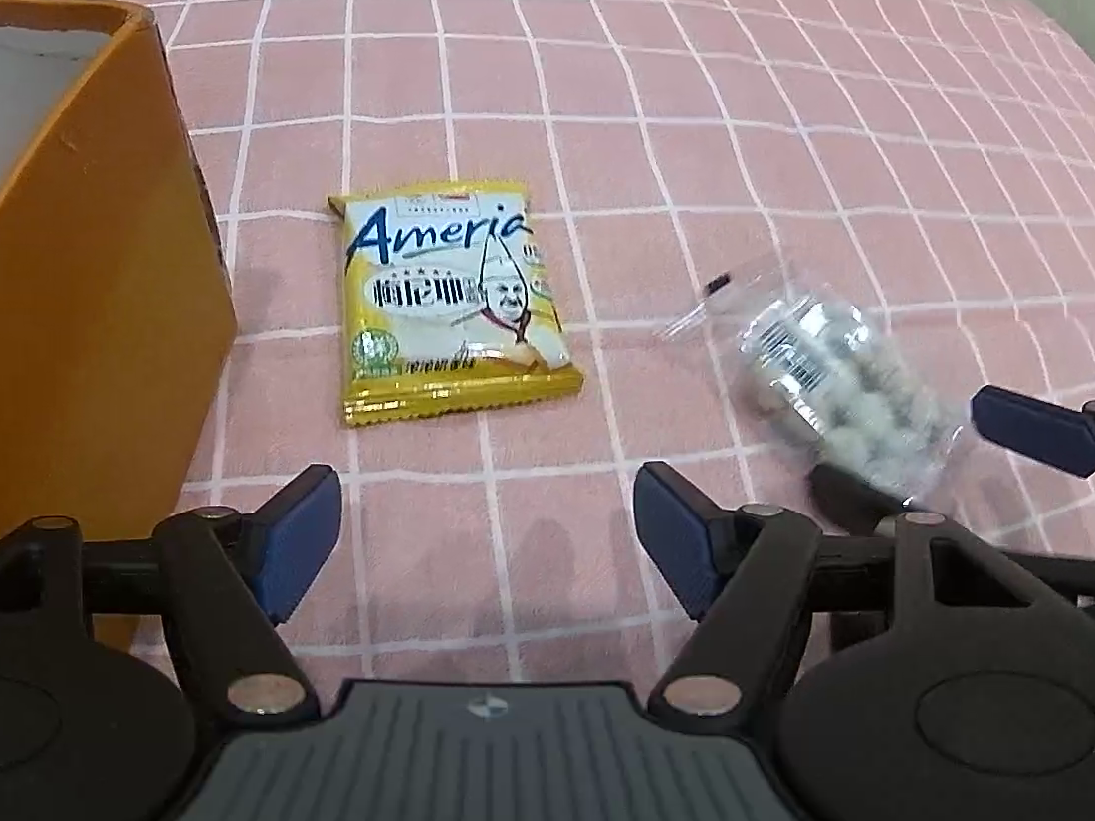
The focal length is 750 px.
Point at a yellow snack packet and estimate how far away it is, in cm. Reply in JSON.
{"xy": [454, 305], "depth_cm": 21.8}
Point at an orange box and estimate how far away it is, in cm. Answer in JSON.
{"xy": [16, 275], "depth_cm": 10.2}
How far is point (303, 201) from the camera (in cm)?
24.7
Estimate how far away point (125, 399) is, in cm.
14.8
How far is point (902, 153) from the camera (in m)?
0.299
